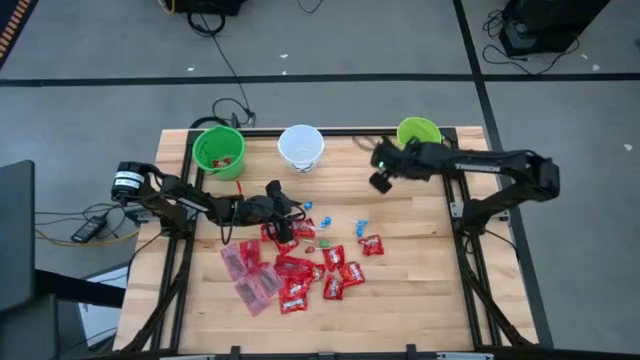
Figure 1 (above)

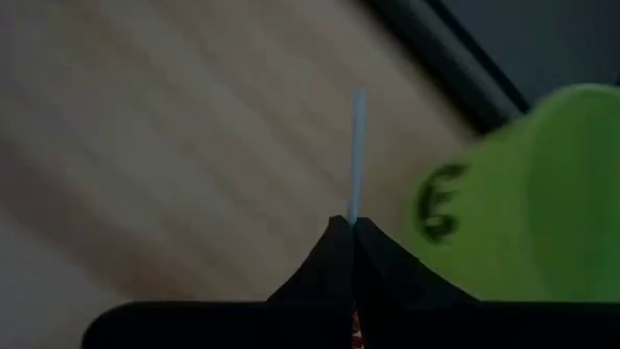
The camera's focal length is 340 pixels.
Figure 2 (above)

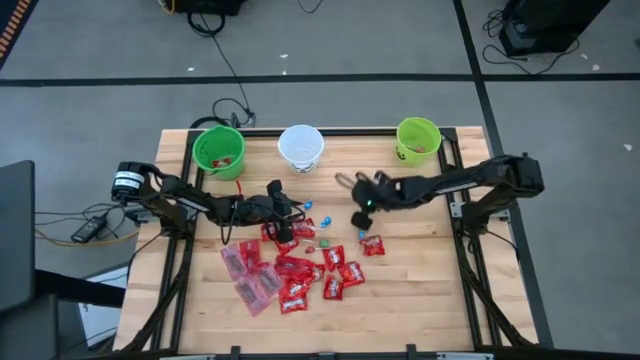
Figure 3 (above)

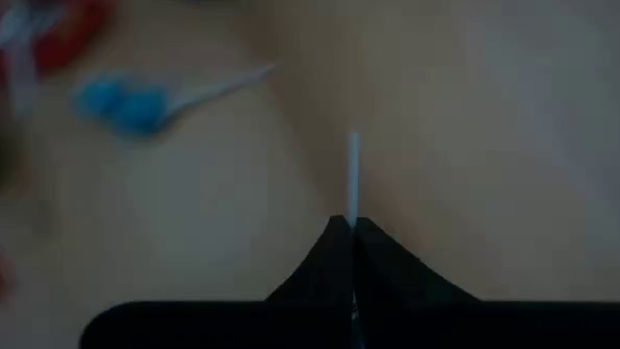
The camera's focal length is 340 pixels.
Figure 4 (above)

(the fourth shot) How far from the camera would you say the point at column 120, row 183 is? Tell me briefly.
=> Roughly 6.6 inches.
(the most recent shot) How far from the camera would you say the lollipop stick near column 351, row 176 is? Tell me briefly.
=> It's about 6.9 inches away.
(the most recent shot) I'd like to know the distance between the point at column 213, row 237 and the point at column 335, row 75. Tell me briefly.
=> It's about 4.2 inches.
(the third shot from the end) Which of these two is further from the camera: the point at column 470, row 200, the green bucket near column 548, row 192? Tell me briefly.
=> I think the green bucket near column 548, row 192.
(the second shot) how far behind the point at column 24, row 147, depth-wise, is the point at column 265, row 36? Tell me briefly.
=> The point at column 265, row 36 sits 2.1 inches further back.
